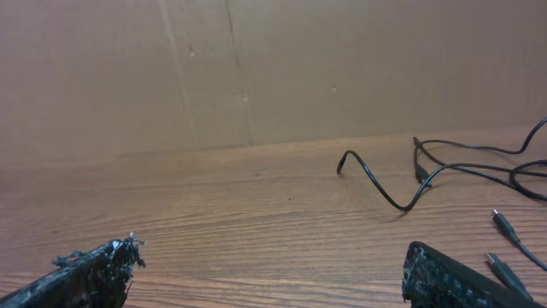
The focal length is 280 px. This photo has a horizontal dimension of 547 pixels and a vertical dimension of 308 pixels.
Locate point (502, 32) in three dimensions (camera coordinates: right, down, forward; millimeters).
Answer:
(413, -213, 489)

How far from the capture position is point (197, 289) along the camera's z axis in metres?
0.311

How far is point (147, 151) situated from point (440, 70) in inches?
27.24

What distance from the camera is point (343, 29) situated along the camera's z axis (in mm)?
528

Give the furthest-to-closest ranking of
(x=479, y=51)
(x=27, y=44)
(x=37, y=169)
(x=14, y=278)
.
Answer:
(x=37, y=169) > (x=27, y=44) > (x=479, y=51) > (x=14, y=278)

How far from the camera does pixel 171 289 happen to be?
316mm

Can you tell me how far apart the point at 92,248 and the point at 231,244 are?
212 millimetres

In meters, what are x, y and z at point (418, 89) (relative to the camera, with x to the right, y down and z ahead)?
(0.294, -0.126, 0.551)

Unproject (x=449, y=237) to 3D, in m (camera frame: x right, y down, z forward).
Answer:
(0.208, 0.099, 0.321)

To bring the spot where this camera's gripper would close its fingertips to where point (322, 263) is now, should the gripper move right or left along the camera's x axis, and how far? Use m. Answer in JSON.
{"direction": "right", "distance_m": 0.059}

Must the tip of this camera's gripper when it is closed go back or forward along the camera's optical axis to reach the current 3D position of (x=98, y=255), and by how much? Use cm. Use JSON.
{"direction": "back", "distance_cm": 1.8}

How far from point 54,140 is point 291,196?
70.4cm

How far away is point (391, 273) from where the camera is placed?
11.46 inches

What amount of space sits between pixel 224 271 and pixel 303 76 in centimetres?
40.9

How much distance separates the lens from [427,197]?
0.392 metres

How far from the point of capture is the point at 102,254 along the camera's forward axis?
0.254ft

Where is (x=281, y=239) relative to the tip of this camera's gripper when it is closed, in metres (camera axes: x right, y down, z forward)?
(0.014, 0.079, 0.265)

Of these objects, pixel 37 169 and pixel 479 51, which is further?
pixel 37 169

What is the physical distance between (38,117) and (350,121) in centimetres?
79.9

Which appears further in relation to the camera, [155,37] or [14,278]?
[155,37]

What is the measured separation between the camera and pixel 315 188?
17.90 inches

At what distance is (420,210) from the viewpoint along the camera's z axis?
0.370m

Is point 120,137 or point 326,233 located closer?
point 326,233

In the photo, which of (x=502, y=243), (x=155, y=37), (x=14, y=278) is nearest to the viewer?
(x=502, y=243)

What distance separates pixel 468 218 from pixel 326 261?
0.190 m

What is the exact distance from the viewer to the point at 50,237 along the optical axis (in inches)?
17.49

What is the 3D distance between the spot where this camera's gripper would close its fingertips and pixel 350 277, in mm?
238
